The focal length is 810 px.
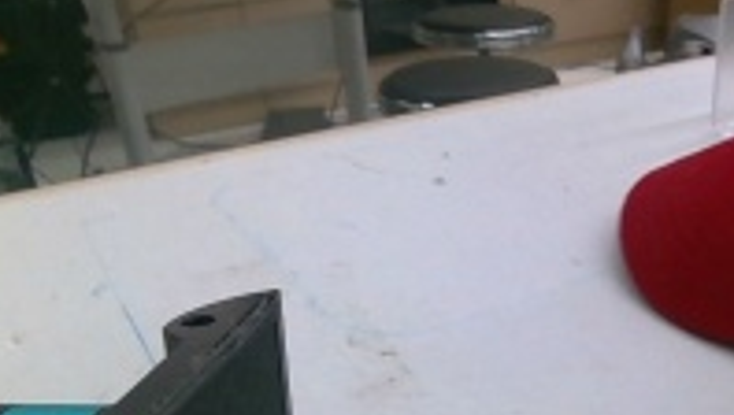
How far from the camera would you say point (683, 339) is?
0.233 meters

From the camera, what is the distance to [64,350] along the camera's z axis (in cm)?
26.9

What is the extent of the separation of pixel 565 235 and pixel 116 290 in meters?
0.165

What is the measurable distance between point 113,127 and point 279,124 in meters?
0.466

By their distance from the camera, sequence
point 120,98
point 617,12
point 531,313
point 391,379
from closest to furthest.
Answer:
point 391,379 < point 531,313 < point 120,98 < point 617,12

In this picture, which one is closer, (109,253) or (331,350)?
(331,350)

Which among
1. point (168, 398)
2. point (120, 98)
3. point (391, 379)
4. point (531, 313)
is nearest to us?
point (168, 398)

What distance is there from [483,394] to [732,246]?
0.294 feet

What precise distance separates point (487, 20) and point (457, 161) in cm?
151.7

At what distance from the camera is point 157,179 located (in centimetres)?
40.5

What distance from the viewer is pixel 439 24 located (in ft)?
6.080

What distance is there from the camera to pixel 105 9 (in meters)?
1.796

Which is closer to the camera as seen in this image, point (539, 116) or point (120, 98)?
point (539, 116)

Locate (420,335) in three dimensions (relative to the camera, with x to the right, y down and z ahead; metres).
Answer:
(0.017, 0.040, 0.252)

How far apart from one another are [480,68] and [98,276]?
4.060ft

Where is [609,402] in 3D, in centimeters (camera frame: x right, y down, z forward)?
(6.6, 5.3, 20.9)

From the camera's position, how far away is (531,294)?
0.883ft

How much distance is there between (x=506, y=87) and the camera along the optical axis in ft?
4.443

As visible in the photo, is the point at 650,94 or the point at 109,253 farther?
the point at 650,94

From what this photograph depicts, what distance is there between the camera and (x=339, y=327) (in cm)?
26.3

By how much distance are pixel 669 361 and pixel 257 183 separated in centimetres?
22.3

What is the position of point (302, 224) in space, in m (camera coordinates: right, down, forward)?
(-0.025, 0.007, 0.341)

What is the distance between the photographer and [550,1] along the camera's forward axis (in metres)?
2.997
